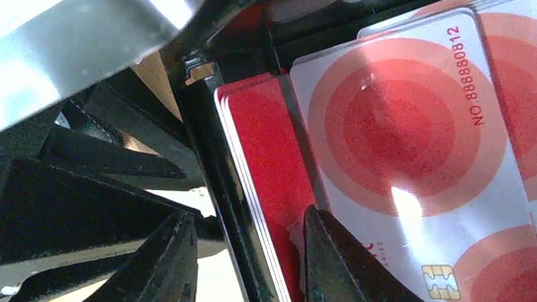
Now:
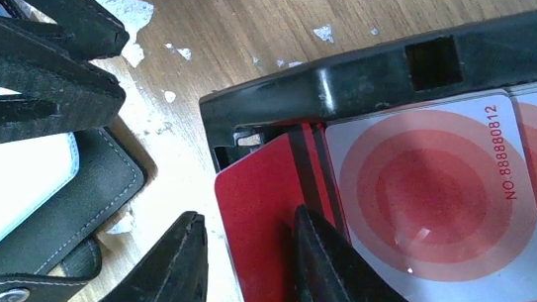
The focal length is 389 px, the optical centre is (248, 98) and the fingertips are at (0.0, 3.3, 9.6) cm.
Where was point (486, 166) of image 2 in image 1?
[451, 92]
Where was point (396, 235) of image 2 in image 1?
[365, 173]
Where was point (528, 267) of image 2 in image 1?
[499, 195]
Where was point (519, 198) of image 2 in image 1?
[487, 123]
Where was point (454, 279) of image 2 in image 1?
[426, 214]
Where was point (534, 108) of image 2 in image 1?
[497, 17]
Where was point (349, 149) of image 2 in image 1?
[315, 88]
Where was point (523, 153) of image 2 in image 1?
[489, 72]
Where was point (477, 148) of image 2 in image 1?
[441, 74]
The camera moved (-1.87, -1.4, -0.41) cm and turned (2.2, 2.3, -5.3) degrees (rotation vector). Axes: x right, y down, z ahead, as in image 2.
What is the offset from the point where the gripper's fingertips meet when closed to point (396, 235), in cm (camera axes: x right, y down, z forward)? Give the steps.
Match in image 1: (365, 173)
Lens distortion: small
With the camera's turn undone = (365, 173) rotated by (-2.2, -2.3, 5.3) degrees = (341, 197)
Parallax in x = 341 − 396 = -55 px
Pixels from centre = 341 − 248 = 93 px
Depth = (focal length × move right − pixels from centre × move ahead) / parallax = (389 × (-1.87) − 93 × (-0.41)) / (-55) = (-727.43 − (-38.13)) / (-55) = -689.3 / (-55) = 12.5 cm
Right of the camera = (x − centre x) × depth / focal length = (396 − 248) × 12.5 / 389 = 4.8 cm
Down from the camera = (y − centre y) × depth / focal length = (235 − 98) × 12.5 / 389 = 4.4 cm
From the fingertips = (right, down, depth) − fingertips = (4.8, 4.4, 12.5) − (0.0, 3.3, 9.6) = (4.8, 1.1, 2.9) cm
Would the fingertips close on that exact spot? no
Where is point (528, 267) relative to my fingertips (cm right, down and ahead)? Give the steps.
Match in image 1: (499, 195)
Lens distortion: small
With the camera's turn undone = (499, 195) rotated by (-2.2, -2.3, 5.3) degrees = (470, 230)
Parallax in x = 470 − 528 = -58 px
Pixels from centre = 470 − 248 = 222 px
Depth = (focal length × move right − pixels from centre × move ahead) / parallax = (389 × (-1.87) − 222 × (-0.41)) / (-58) = (-727.43 − (-91.02)) / (-58) = -636.41 / (-58) = 11.0 cm
Right of the camera = (x − centre x) × depth / focal length = (528 − 248) × 11.0 / 389 = 7.9 cm
Down from the camera = (y − centre y) × depth / focal length = (267 − 98) × 11.0 / 389 = 4.8 cm
From the fingertips = (right, down, depth) − fingertips = (7.9, 4.8, 11.0) − (0.0, 3.3, 9.6) = (7.9, 1.5, 1.4) cm
Would the fingertips close on that exact spot? no
